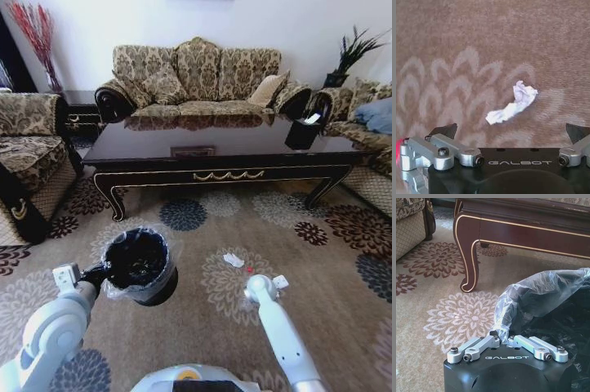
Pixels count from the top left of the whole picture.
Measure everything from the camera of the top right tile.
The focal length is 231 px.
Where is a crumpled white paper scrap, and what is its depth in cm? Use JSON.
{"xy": [513, 105], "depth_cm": 29.9}
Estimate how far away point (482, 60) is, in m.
0.362
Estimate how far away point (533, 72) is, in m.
0.336
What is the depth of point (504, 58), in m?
0.356
